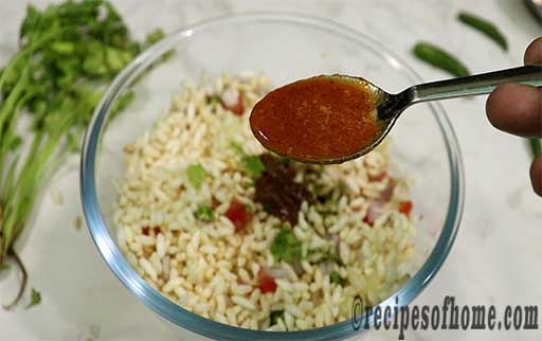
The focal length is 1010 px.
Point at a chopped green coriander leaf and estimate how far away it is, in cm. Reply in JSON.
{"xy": [286, 246], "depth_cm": 47.0}
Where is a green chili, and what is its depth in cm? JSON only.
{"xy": [439, 58], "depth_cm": 55.5}
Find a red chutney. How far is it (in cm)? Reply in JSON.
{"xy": [318, 119], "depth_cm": 40.9}
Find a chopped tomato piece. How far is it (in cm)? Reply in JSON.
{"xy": [238, 215], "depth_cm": 48.3}
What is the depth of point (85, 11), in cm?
53.4
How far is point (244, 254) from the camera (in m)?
0.47
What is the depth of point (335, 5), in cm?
58.2
